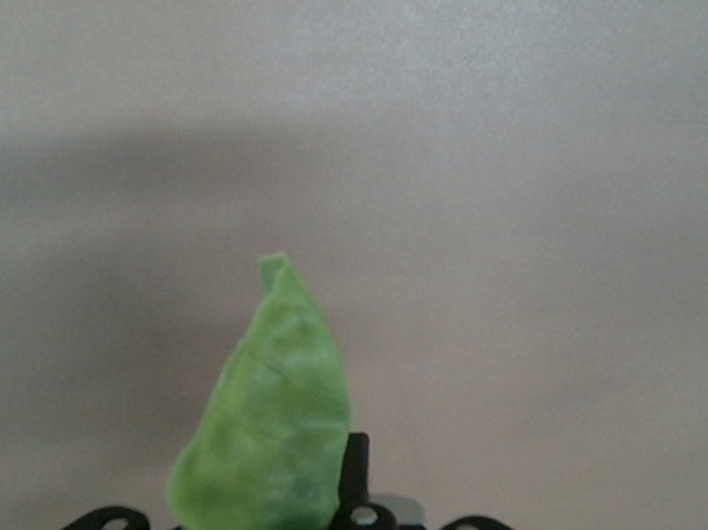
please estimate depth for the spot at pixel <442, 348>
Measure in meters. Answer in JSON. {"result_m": 0.319}
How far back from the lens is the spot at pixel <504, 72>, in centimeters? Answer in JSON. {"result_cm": 28.5}
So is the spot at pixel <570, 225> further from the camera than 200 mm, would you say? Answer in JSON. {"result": true}
